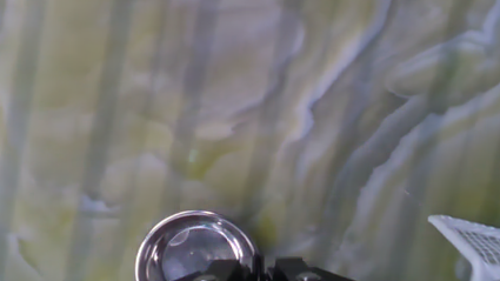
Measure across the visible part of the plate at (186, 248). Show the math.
True size ≈ 5.5 cm
Opposite edges: (137, 257), (247, 236)
Apparent size = √((247 - 137)² + (257 - 236)²) = 112 px
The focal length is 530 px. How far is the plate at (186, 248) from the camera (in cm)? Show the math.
Distance = focal length × true size / apparent size = 530 × 5.5 / 112 = 26.0 cm
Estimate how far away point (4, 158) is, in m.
0.262
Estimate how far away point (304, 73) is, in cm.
26.1
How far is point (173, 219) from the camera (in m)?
0.263
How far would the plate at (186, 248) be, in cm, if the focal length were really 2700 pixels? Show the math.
Distance = focal length × true size / apparent size = 2700 × 5.5 / 112 = 132.6 cm
